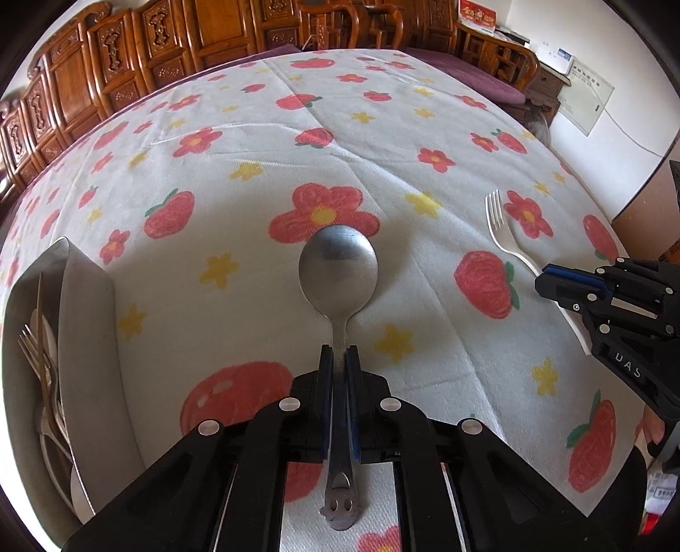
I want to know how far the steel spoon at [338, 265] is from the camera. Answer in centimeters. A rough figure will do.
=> 14 cm.
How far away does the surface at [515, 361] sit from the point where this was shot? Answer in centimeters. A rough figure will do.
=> 13 cm.
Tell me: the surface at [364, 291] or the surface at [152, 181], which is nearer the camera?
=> The surface at [364, 291].
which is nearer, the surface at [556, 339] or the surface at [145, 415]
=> The surface at [145, 415].
